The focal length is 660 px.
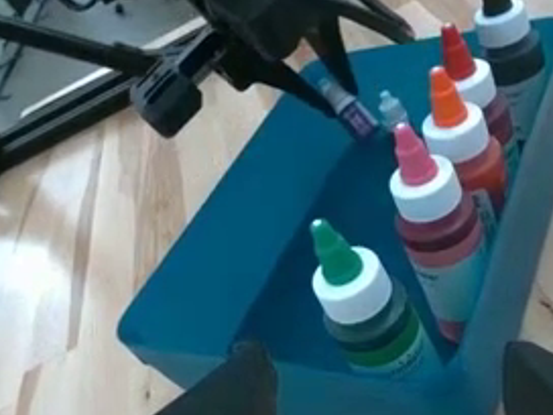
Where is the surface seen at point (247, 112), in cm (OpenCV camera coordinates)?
(-2.6, -8.7, 62.9)

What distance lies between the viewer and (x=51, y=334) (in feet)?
1.624

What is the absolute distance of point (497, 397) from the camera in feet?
0.908

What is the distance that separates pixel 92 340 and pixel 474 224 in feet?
0.970

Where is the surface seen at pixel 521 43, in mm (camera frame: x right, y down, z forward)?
(129, -86, 342)

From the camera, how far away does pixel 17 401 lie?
1.480 feet

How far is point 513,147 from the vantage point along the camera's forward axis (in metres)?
0.332

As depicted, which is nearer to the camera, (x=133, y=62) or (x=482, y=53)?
(x=482, y=53)

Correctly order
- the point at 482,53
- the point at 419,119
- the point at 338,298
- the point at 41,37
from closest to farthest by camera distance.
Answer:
1. the point at 338,298
2. the point at 482,53
3. the point at 419,119
4. the point at 41,37

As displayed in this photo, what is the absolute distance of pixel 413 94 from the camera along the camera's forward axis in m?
0.452

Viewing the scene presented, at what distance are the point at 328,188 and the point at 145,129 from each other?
0.300 metres

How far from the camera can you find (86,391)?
42.5 centimetres

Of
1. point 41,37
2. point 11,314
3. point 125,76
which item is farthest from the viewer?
point 125,76

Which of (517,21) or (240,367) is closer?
(240,367)

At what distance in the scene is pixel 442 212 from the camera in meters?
0.265

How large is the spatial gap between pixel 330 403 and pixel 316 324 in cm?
9.5

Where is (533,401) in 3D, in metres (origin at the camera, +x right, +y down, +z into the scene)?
(0.036, 0.027, 0.088)

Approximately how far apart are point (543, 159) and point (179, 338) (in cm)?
21.7

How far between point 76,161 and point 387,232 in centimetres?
42.7

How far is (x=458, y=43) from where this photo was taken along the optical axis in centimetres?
31.6

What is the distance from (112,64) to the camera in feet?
2.495

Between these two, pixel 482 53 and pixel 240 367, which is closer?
pixel 240 367

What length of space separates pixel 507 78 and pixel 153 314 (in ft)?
0.746
